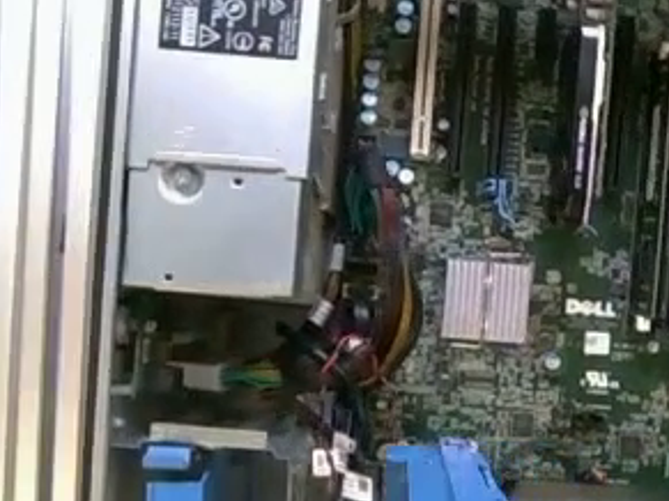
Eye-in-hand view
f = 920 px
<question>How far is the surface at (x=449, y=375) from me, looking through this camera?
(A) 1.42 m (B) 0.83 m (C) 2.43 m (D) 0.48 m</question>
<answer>D</answer>
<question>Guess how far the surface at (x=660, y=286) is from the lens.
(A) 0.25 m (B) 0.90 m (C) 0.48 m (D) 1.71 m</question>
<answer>C</answer>
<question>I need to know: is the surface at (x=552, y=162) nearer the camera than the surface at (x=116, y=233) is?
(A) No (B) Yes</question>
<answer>A</answer>
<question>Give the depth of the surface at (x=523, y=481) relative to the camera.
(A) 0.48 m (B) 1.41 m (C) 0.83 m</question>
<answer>A</answer>
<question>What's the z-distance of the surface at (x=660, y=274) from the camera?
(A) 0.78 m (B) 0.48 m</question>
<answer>B</answer>
